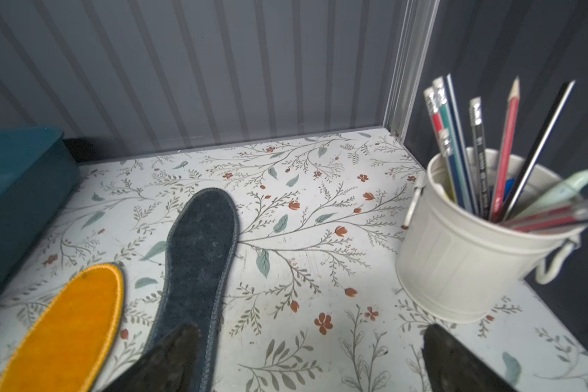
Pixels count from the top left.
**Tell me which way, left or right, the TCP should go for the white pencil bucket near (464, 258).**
right

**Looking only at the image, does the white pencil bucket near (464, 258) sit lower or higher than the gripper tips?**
higher

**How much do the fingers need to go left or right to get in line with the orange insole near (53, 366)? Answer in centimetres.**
left: 21.0 centimetres

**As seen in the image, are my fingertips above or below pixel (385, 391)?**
above

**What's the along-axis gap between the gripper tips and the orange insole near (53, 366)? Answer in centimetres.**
4.9 centimetres

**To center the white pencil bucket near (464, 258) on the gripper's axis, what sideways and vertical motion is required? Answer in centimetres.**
right: 10.9 centimetres; down: 2.0 centimetres

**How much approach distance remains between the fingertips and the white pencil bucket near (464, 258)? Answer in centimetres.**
7.2 centimetres

